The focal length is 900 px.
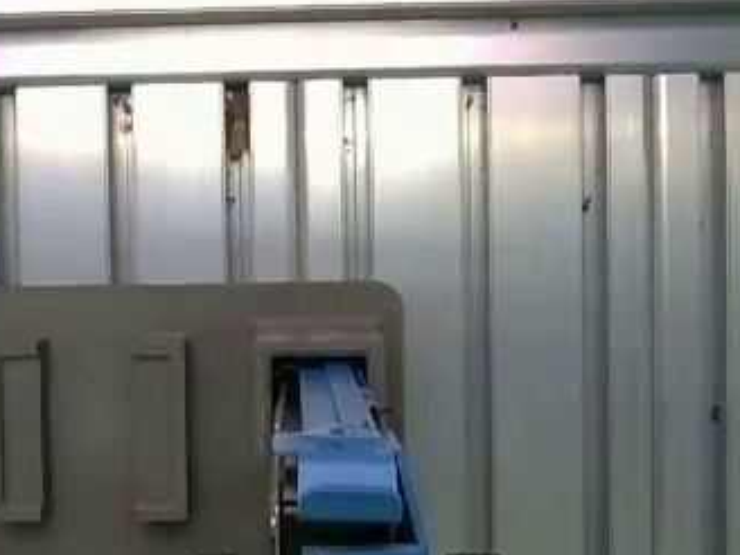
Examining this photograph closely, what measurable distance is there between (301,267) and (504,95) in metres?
0.089

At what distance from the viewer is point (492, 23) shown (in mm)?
303

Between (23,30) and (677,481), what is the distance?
270 millimetres

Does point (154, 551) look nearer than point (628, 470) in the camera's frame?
Yes

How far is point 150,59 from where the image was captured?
0.970ft

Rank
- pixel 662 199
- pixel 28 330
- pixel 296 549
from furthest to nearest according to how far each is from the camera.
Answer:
pixel 662 199, pixel 28 330, pixel 296 549

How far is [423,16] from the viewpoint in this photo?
0.301 metres

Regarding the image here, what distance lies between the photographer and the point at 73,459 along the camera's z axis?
0.289 m

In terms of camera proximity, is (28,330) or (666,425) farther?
(666,425)

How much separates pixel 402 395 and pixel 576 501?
69 millimetres

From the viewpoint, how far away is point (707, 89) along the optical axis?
1.017 feet

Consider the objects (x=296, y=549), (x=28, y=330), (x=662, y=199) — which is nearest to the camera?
(x=296, y=549)

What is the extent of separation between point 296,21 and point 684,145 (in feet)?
0.448

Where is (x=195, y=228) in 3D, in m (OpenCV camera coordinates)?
(-0.059, -0.016, 0.298)

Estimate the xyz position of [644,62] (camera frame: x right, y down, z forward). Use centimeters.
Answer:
(9.1, -7.2, 30.5)

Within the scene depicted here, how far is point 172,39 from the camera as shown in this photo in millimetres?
297

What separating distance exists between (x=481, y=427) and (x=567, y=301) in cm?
5.1

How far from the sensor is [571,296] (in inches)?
12.15

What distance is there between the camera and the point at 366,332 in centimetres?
27.6

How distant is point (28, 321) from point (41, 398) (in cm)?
2.6

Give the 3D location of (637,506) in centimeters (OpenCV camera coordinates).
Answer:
(9.0, 7.7, 31.4)

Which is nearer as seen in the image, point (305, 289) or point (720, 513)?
point (305, 289)

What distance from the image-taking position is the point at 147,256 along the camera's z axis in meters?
0.298
